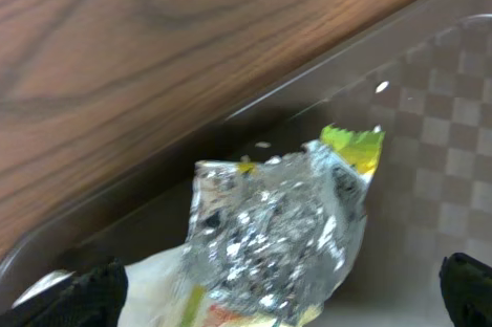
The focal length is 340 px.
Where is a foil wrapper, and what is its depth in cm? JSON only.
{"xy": [278, 220], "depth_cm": 10.9}
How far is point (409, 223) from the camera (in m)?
0.15
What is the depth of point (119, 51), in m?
0.18
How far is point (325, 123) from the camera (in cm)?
15.9
